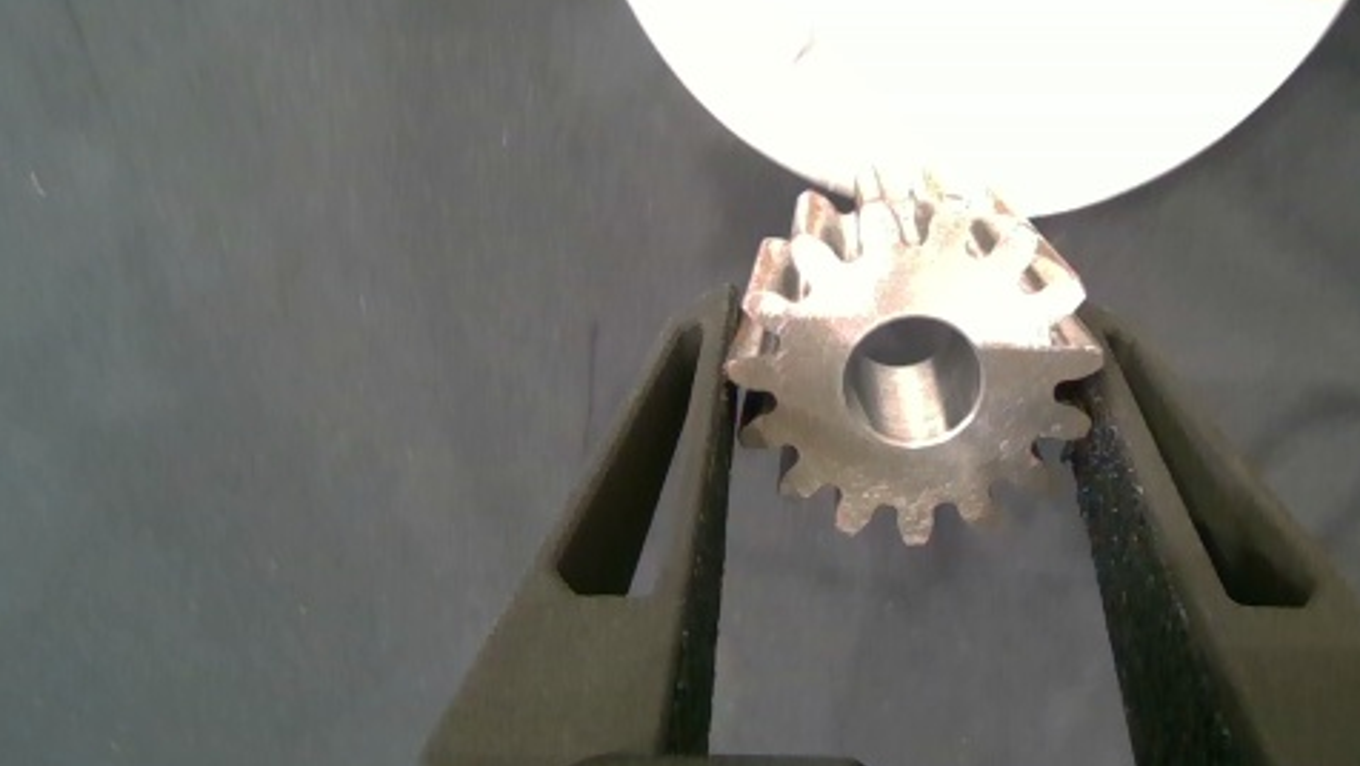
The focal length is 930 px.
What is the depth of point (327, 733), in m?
0.193
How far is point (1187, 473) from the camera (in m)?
0.093
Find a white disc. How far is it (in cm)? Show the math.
Location: (1032, 67)
Edge pixels: (644, 25), (1324, 25)
Size in the image = 1324 − 644 = 680 px
Physical size ≈ 11.9 cm
Depth = focal length × physical size / size in the image = 930 × 11.9 / 680 = 16.3 cm
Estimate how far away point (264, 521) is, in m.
0.183
